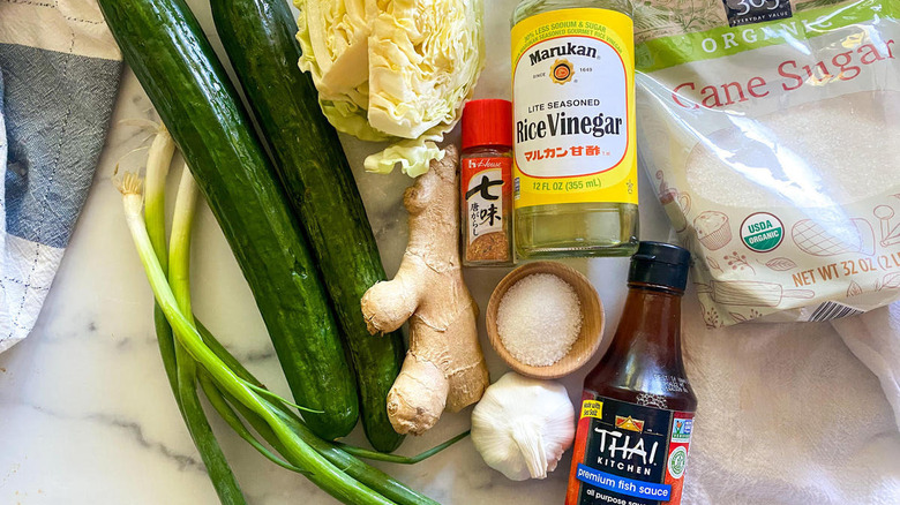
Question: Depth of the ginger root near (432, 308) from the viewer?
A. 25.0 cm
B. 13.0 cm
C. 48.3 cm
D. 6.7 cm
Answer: C

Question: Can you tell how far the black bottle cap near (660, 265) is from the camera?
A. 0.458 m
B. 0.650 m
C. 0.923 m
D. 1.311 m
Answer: A

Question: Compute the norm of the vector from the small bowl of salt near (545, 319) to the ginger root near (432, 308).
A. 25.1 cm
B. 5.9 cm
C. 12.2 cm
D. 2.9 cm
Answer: B

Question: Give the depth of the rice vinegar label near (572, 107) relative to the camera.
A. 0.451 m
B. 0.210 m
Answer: A

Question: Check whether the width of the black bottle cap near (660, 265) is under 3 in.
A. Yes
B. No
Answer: A

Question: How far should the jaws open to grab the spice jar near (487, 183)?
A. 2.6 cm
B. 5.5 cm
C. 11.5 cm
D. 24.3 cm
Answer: A

